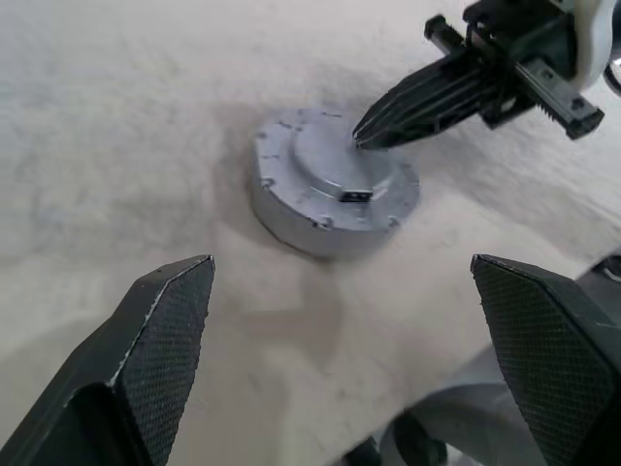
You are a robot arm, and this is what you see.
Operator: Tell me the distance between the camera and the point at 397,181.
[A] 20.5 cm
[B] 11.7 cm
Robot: [A] 20.5 cm
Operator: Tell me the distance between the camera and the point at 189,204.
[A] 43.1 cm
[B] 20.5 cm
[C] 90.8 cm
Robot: [B] 20.5 cm
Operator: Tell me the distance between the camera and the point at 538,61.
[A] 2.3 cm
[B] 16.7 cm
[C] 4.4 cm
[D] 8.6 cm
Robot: [B] 16.7 cm
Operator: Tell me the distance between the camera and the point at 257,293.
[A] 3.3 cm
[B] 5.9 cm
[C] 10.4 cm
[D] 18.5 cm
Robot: [D] 18.5 cm
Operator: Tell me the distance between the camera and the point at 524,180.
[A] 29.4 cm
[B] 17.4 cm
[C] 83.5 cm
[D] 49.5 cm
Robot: [A] 29.4 cm
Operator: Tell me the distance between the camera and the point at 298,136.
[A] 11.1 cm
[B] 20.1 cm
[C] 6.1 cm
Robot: [B] 20.1 cm
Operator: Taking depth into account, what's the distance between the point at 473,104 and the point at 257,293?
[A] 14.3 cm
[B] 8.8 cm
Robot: [A] 14.3 cm
